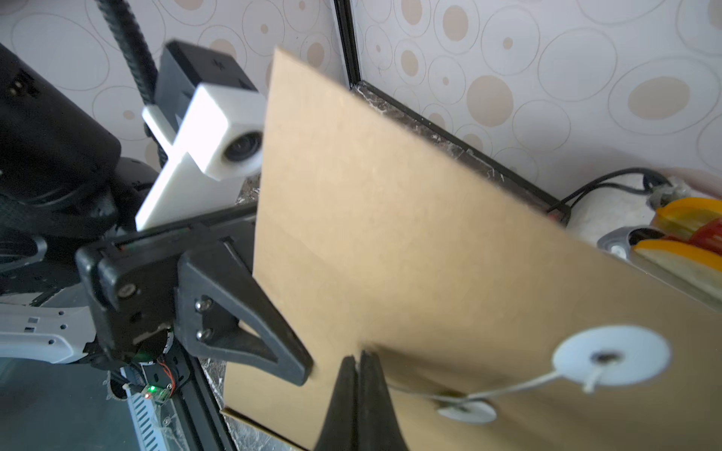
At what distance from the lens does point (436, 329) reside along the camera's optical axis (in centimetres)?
8.2

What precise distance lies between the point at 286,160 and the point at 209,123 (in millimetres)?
44

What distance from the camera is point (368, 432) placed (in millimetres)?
61

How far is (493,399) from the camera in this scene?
0.288 feet

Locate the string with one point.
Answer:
(521, 386)

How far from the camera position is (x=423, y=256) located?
0.228 ft

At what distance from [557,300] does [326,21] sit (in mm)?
813

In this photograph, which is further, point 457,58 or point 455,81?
point 455,81

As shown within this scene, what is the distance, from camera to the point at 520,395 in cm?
8.3

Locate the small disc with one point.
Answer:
(464, 412)

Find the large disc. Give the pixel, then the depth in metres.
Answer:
(609,359), 0.065 metres

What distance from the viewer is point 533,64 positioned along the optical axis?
43.2 centimetres

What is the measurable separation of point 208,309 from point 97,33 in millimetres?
576

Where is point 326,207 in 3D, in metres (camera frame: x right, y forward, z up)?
(-0.010, 0.075, 0.005)

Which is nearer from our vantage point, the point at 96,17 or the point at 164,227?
the point at 164,227

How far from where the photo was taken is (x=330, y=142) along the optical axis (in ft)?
0.211

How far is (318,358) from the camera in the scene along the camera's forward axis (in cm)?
12.4

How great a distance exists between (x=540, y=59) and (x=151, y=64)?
537 millimetres

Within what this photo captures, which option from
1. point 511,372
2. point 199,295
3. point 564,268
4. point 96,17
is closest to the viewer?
point 564,268

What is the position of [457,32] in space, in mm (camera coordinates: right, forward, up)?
(193, 496, 351)
